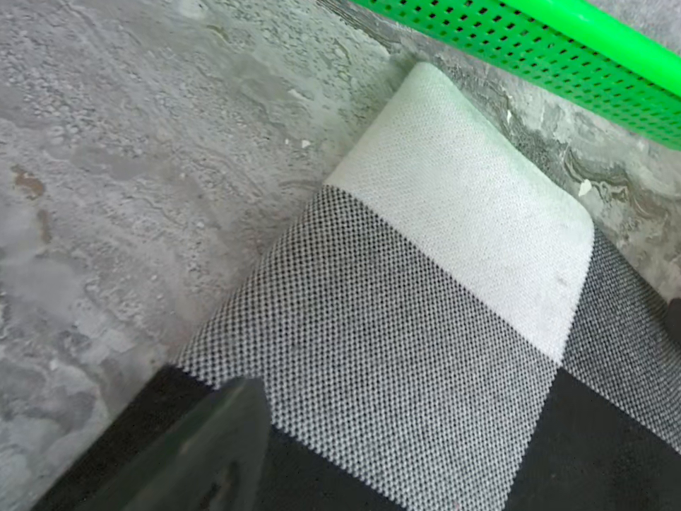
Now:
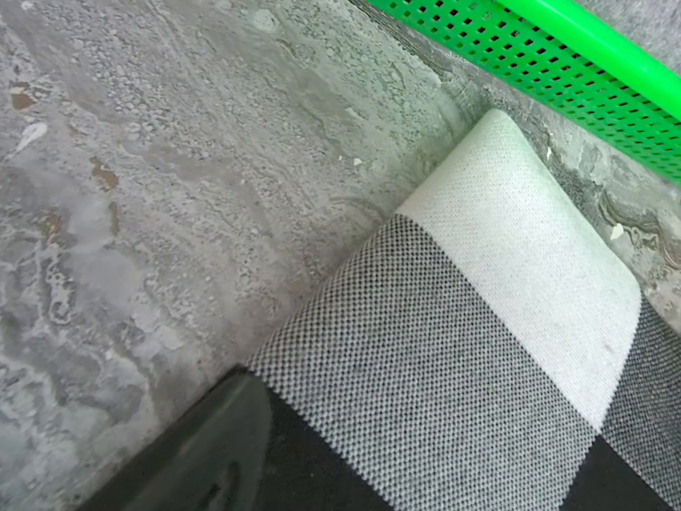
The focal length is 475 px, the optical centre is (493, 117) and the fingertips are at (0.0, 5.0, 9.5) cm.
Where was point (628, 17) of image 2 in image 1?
out of view
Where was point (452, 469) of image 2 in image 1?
[412, 427]
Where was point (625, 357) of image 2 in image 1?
[581, 286]
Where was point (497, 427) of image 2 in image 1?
[455, 378]
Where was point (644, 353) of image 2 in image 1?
[601, 278]
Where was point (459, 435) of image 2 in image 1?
[416, 393]
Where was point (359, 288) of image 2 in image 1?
[289, 265]
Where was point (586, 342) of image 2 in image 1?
[539, 280]
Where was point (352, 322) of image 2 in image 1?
[284, 301]
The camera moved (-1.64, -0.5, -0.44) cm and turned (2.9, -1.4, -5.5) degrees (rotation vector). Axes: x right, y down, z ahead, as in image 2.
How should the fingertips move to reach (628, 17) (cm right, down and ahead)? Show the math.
In image 1: out of view, so can't triangulate
Depth by eye ≈ 19.0 cm
Right of the camera ≈ 5.4 cm
Down from the camera ≈ -3.7 cm
Offset = (right, down, depth) − fingertips = (5.4, -3.7, 19.0) − (0.0, 5.0, 9.5) = (5.4, -8.7, 9.5) cm
Between the fingers? no
